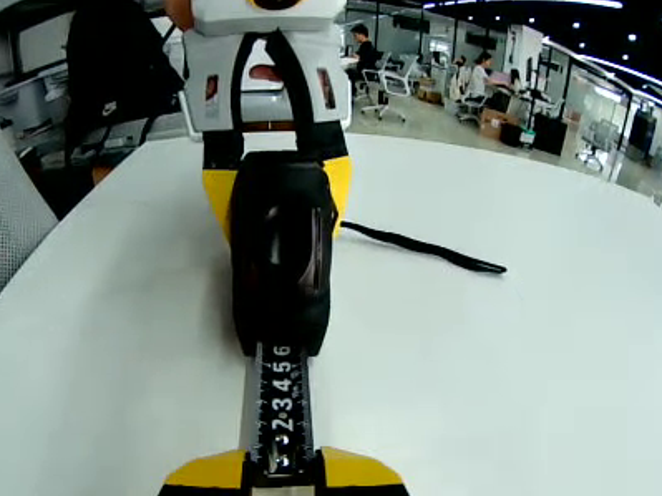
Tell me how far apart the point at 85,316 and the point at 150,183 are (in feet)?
0.684

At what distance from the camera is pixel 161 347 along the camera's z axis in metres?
0.166

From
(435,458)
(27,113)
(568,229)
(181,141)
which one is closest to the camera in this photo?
(435,458)

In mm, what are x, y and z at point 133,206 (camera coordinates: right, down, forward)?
(-187, -44, 298)

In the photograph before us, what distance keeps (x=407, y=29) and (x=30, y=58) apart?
556.6cm

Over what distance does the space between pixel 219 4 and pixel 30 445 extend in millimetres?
231

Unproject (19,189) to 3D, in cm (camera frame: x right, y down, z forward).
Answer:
(-29.1, -6.7, 23.3)

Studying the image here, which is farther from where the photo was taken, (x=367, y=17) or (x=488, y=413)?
(x=367, y=17)

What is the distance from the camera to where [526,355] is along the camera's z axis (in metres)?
0.184

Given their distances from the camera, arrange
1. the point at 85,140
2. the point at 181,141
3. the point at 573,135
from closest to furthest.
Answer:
the point at 181,141
the point at 85,140
the point at 573,135

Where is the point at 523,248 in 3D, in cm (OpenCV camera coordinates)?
(18.1, -0.4, 29.5)

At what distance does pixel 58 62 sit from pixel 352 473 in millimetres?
1585

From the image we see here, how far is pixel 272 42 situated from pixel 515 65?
6.200m

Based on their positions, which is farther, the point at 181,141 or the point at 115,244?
the point at 181,141

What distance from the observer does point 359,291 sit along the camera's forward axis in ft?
0.727

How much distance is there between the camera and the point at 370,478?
8.0 cm

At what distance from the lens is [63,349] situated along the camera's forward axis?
0.152 meters

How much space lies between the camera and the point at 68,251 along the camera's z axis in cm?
23.1

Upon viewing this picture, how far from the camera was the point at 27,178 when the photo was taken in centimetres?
24.6

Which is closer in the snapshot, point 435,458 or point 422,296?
point 435,458

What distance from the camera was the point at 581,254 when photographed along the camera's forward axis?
0.304m

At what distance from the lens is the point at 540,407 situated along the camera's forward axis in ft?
0.502

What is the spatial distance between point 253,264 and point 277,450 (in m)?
0.079
